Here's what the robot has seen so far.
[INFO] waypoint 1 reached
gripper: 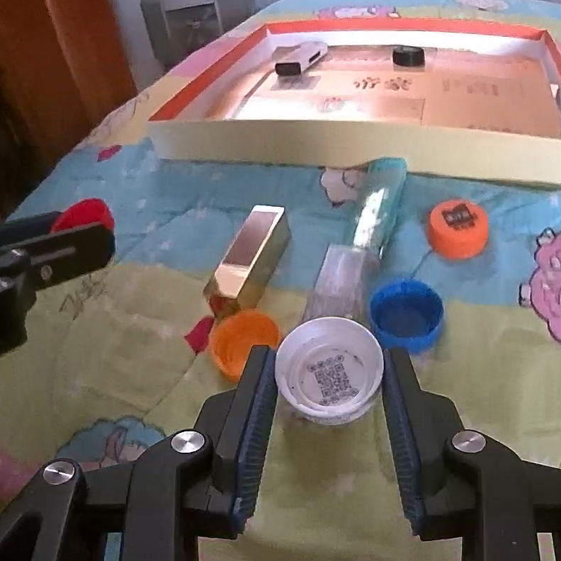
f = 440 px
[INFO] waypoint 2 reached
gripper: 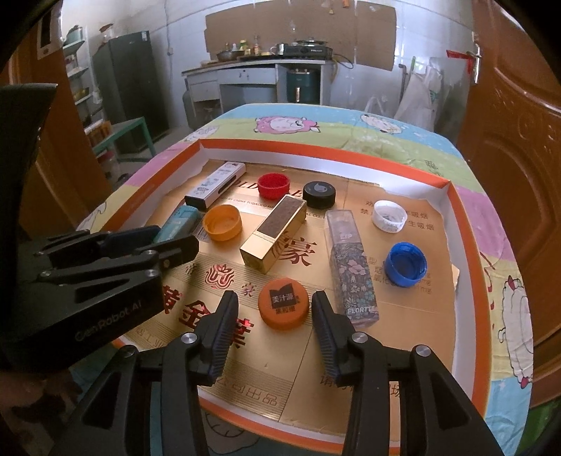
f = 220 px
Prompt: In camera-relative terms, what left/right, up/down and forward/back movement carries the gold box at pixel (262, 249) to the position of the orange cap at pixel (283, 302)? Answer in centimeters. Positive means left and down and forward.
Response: (-1.3, +3.0, -1.7)

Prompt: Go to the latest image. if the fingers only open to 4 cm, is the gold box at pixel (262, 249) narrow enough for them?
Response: yep

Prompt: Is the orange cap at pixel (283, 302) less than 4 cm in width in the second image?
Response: yep

